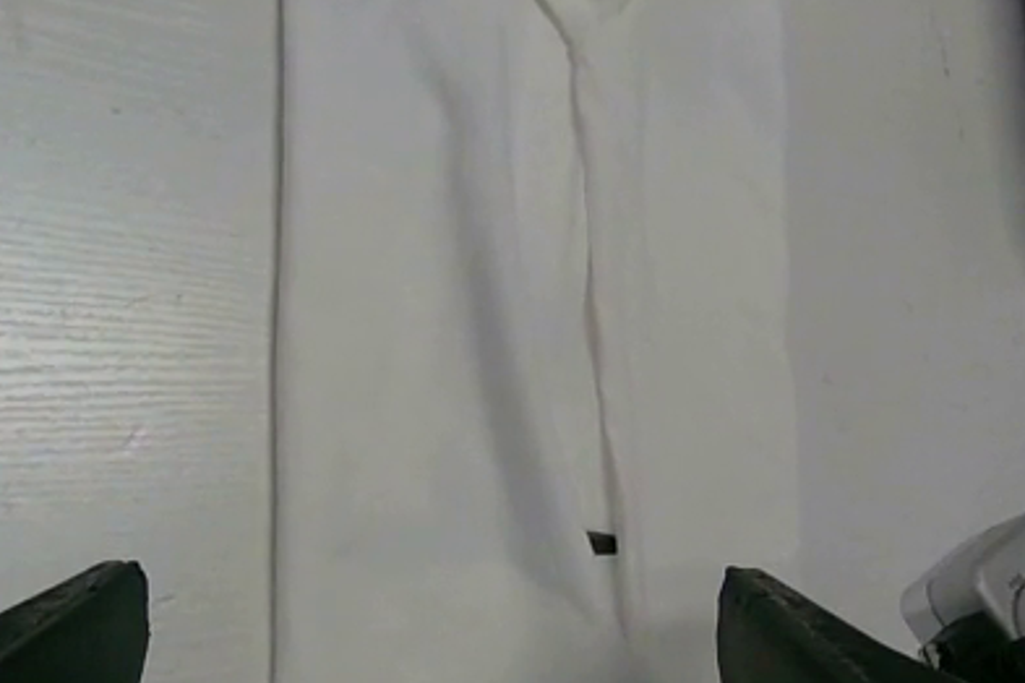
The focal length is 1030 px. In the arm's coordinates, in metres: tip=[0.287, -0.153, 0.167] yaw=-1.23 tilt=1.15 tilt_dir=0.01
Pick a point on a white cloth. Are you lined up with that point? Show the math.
White cloth: at (530, 332)
Going straight down, the gripper lands at: (120, 610)
Gap right in the picture ≈ 0.133 m
Gap up in the picture ≈ 0.097 m
Picture right, in the arm's axes = (cos(yaw), sin(yaw)) = (cos(-1.23), sin(-1.23)) = (0.334, -0.942)
Picture up, in the arm's axes = (-sin(yaw), cos(yaw)) = (0.942, 0.334)
Move = gap right · picture right + gap up · picture up = 0.133 · (0.334, -0.942) + 0.097 · (0.942, 0.334) = (0.136, -0.093) m
Target = tip + move = (0.287, -0.153) + (0.136, -0.093) = (0.423, -0.246) m
Length of the move = √(0.136² + (-0.093)²) = 0.165 m
Lined up (within 0.02 m)? 0.165 ≥ 0.02, so no
